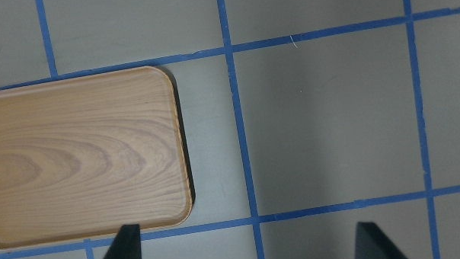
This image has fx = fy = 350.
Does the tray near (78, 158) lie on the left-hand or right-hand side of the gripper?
left
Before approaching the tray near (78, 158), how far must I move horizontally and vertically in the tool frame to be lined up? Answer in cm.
21.2 cm left, 5.4 cm down
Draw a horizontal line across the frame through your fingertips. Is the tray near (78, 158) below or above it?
above
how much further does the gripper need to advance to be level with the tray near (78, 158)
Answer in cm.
33.0 cm
